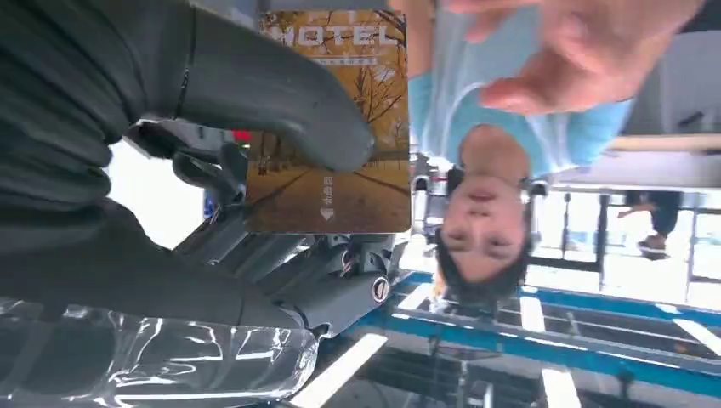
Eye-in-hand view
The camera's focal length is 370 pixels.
From this vantage point, how far off is the spot at <202, 146>?

1.31 m

From this vantage point, how far off is the spot at <198, 147>?

1.29 m

Distance from the spot at <198, 147> to the spot at <202, 146>?

0.02 m

